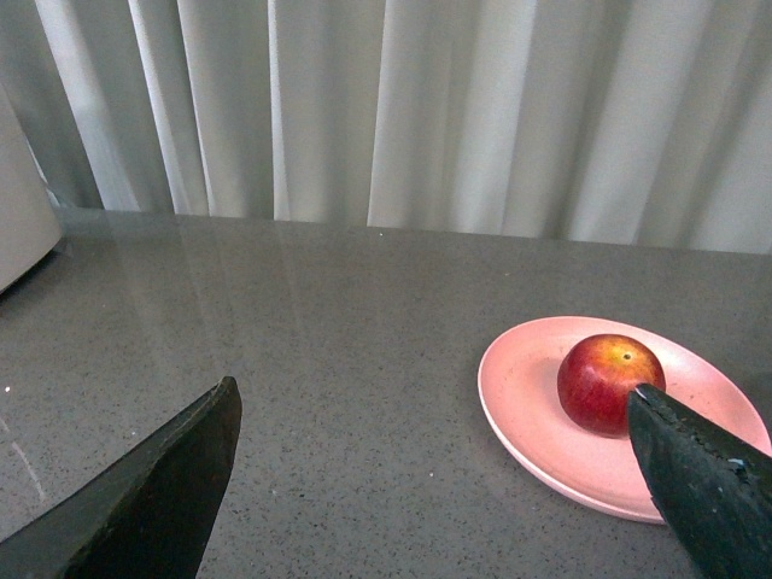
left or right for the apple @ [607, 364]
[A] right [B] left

A

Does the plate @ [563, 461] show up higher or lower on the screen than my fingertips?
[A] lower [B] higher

A

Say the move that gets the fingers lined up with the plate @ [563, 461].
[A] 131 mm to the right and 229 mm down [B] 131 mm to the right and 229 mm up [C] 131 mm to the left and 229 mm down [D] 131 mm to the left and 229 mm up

A

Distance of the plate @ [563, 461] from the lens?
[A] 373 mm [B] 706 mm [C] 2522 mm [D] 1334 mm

A

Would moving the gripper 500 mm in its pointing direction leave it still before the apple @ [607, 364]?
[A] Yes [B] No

B

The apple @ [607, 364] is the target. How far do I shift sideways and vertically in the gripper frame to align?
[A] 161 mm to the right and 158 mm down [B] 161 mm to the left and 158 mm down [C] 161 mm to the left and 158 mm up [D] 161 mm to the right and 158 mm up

A

